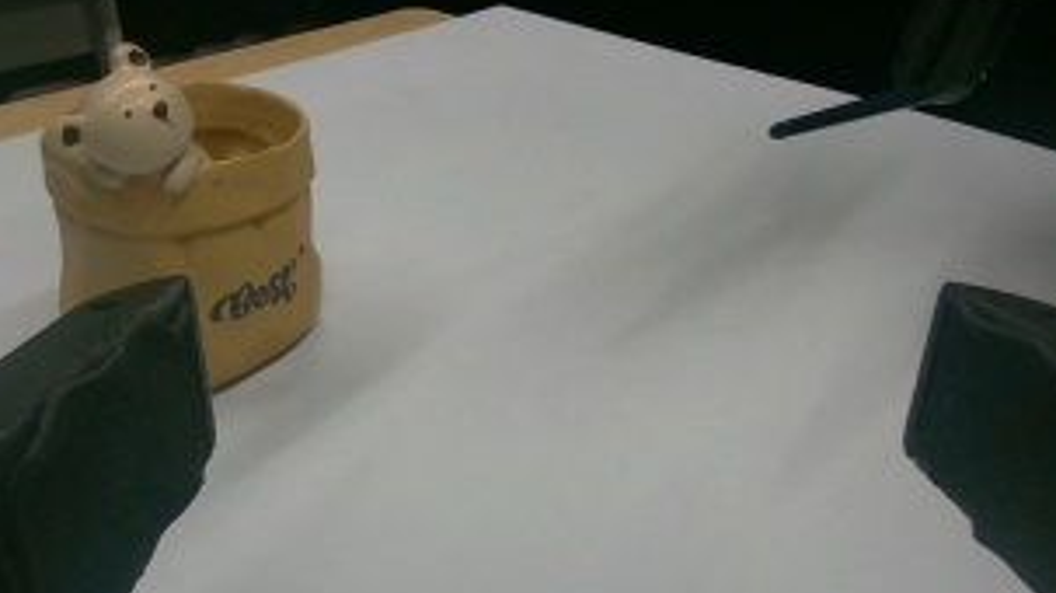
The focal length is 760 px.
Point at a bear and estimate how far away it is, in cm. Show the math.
Location: (123, 141)
Edge pixels: (95, 184), (177, 89)
Size in the image = √((177 - 95)² + (184 - 89)²) = 125 px
Physical size ≈ 3.3 cm
Depth = focal length × physical size / size in the image = 760 × 3.3 / 125 = 20.1 cm
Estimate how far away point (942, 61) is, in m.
0.282
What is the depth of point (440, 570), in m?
0.202
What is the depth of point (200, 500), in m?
0.214
